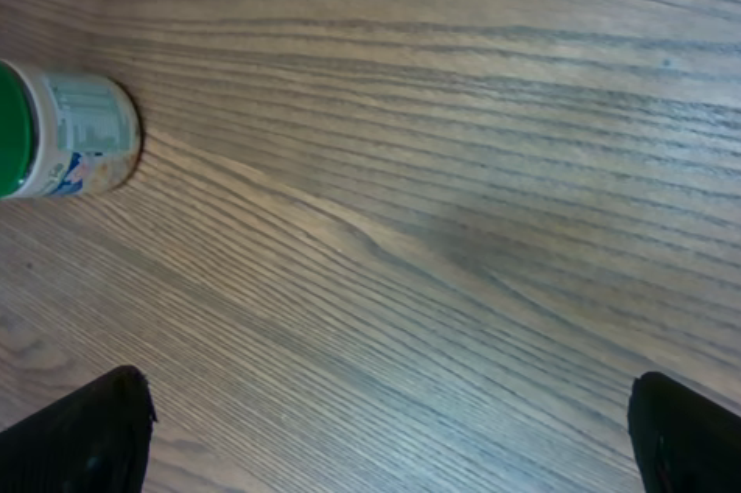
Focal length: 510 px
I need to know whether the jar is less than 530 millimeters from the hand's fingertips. Yep.
